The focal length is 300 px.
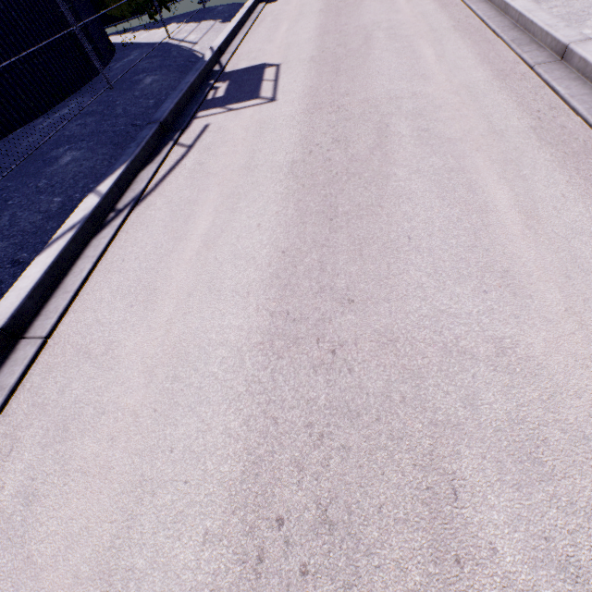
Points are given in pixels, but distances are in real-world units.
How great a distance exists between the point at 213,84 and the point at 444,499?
378 inches

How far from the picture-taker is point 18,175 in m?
6.47

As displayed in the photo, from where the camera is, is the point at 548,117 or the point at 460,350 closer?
the point at 460,350

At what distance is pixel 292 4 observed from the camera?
12086mm

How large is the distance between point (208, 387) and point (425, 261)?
247 centimetres

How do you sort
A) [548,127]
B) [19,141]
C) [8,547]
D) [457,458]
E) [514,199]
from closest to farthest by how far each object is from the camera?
[457,458]
[8,547]
[514,199]
[548,127]
[19,141]

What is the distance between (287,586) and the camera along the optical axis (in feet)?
5.93

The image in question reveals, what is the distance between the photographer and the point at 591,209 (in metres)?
3.03

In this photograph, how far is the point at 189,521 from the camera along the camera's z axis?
2.11 metres

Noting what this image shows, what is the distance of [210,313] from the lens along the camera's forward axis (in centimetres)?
322

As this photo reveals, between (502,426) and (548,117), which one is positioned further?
(548,117)

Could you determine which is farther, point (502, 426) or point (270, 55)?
point (270, 55)

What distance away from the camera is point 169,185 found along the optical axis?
5.10 meters

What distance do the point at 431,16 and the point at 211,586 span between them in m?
11.5

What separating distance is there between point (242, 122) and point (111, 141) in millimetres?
3372

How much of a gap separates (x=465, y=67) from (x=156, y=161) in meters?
6.06

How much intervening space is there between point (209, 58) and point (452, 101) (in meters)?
7.23

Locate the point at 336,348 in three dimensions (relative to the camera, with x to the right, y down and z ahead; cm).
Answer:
(36, 47, 268)

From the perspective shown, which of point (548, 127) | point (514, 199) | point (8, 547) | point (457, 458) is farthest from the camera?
point (548, 127)

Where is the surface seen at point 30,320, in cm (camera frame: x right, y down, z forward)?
(-326, 30, 363)

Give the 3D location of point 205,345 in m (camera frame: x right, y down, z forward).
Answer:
(-0.91, 0.50, 2.98)

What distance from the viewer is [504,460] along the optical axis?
6.44 ft

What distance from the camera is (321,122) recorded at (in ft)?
17.6
